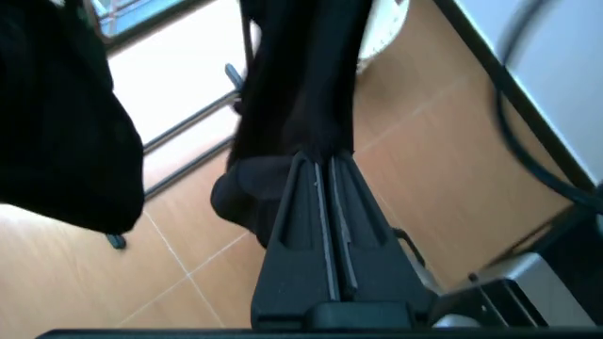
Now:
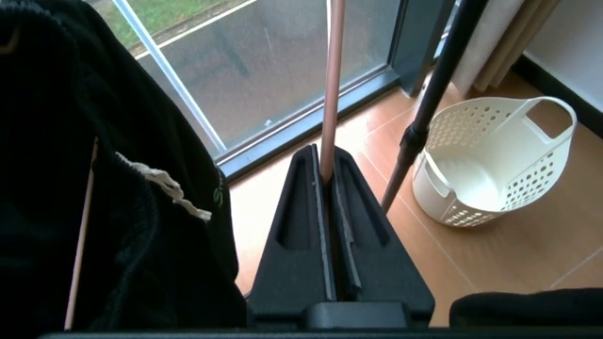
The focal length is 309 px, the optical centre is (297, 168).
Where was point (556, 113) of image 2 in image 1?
out of view
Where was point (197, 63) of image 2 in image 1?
out of view
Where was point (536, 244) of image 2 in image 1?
[385, 100]
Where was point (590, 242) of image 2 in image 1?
[421, 98]
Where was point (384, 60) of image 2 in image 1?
out of view
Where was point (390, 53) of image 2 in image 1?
out of view
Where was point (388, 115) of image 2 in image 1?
out of view
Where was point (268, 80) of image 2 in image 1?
out of view
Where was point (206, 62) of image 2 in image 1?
out of view
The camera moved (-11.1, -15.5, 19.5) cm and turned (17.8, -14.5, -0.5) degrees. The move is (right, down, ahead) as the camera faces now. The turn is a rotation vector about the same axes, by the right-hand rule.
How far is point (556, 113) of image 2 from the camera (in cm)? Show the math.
Same point in image 1: out of view, so can't triangulate
Depth by eye ≈ 125.8 cm
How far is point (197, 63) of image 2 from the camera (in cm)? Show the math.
Same point in image 1: out of view, so can't triangulate
Depth by eye ≈ 83.6 cm
